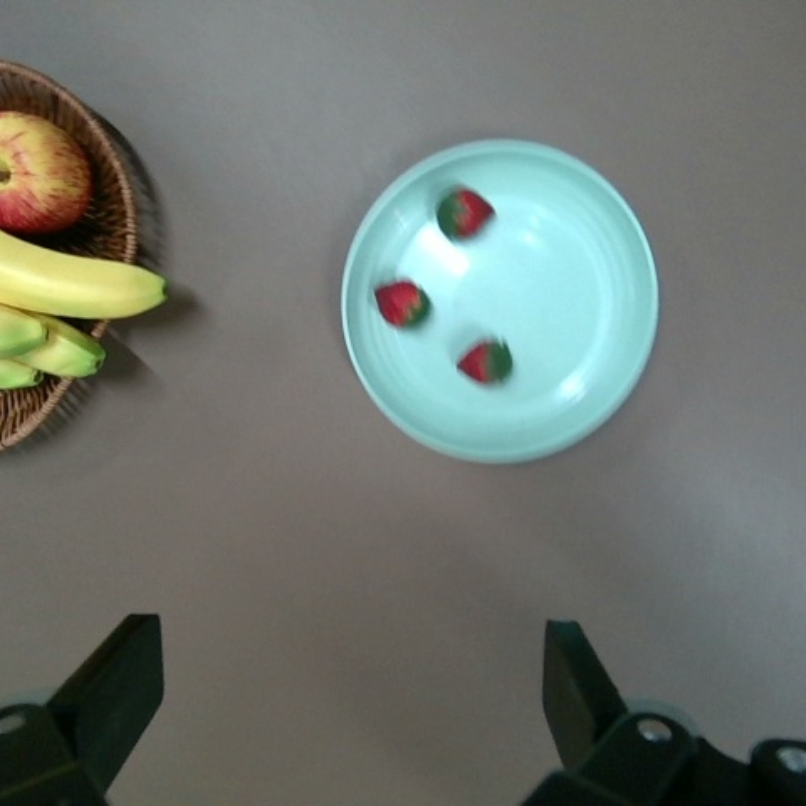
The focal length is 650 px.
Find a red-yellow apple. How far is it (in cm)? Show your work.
Location: (22, 173)
Opposite edges: (23, 113), (23, 232)
Span in pixels = 232 - 113 = 119 px
True span ~ 6.9 cm
Distance from the camera = focal length * true span / span in pixels = 650 * 6.9 / 119 = 37.7 cm
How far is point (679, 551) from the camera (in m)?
0.45
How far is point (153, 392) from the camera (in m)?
0.47
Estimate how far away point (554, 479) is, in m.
0.45
